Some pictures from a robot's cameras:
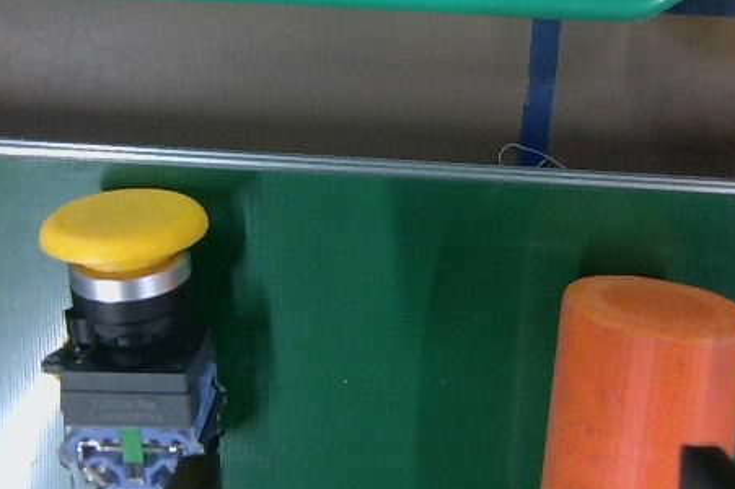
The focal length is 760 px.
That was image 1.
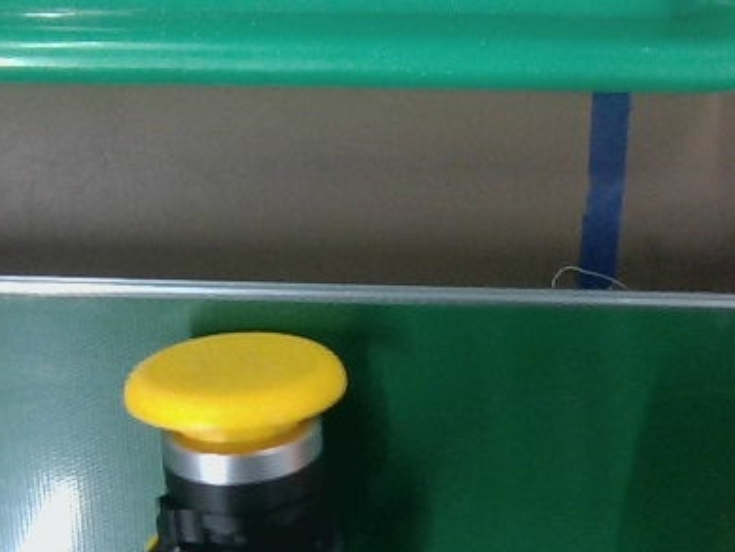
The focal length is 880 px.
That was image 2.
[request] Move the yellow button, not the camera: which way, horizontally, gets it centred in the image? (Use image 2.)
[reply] Right
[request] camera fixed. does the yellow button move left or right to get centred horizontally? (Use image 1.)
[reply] Right
